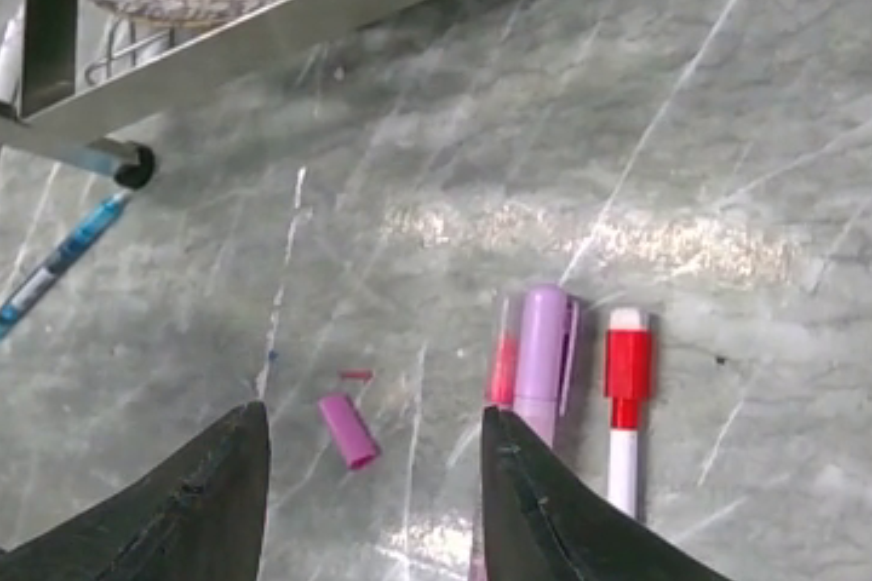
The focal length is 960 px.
Input: does the blue pen near x=107, y=211 fall within 10 cm of gripper tips
Output: No
